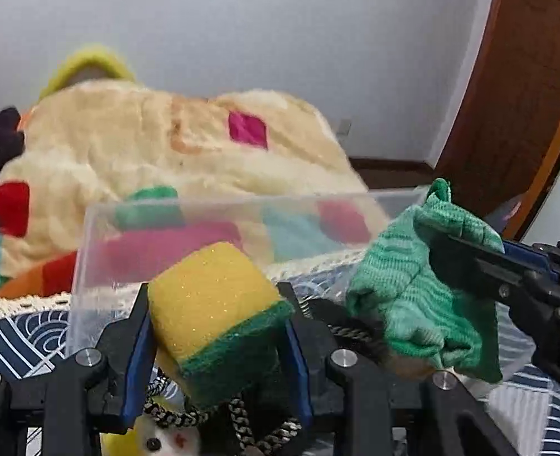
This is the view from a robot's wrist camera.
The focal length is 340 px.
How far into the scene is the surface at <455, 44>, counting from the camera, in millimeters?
Roughly 1749mm.
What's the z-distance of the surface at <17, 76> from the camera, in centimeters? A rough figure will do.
Roughly 95cm.
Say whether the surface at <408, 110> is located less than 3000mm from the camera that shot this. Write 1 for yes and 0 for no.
1
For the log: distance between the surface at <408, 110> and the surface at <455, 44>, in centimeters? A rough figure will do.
Roughly 57cm.
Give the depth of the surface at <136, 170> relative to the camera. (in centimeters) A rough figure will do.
Roughly 51cm.
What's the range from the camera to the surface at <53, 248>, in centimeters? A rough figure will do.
Roughly 39cm.
